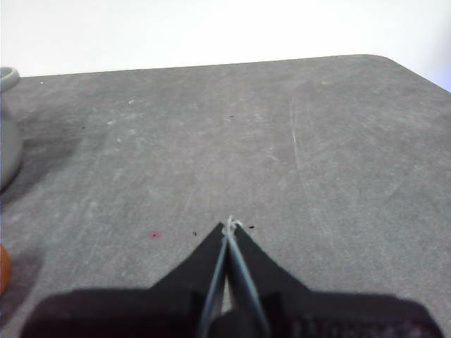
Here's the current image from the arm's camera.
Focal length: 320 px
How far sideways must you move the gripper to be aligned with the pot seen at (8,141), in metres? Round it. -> Left: 0.24 metres
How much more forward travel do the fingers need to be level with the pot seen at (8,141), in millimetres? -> 218 millimetres
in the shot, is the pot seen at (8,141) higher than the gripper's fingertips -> Yes
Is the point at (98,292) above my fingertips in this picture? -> No
